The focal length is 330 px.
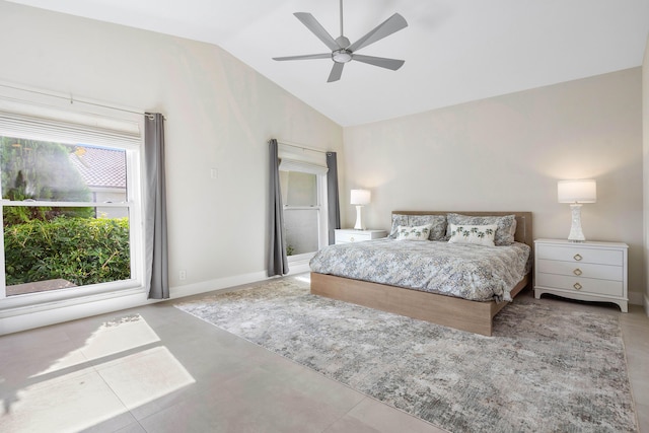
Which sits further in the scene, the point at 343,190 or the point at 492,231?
the point at 343,190

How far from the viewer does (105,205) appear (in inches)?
138

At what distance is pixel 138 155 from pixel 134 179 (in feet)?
0.91

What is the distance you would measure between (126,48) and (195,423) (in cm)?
368

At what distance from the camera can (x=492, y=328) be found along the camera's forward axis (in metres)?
2.73

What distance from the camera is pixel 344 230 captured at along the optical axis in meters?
5.55

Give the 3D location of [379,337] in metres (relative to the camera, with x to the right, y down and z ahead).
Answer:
(0.44, 0.97, 2.64)

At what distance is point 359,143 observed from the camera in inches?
232

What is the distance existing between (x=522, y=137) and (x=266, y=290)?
12.4 ft

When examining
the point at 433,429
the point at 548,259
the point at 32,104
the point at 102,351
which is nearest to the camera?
the point at 433,429

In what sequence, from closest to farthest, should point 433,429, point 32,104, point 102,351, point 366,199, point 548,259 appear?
point 433,429
point 102,351
point 32,104
point 548,259
point 366,199

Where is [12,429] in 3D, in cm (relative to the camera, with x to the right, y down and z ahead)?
(-152, 104, 160)

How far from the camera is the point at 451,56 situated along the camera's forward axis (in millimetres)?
3707

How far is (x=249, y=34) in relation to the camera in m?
3.92

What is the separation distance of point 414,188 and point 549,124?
1897mm

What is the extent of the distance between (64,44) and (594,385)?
4936 millimetres

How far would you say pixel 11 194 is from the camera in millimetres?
2973

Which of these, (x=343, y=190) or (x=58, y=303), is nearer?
(x=58, y=303)

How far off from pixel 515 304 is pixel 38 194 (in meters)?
4.87

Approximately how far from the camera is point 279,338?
2660mm

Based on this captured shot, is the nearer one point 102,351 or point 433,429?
point 433,429

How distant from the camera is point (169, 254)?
3842 millimetres

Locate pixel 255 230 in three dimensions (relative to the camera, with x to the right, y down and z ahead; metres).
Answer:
(-0.99, 0.20, 4.70)
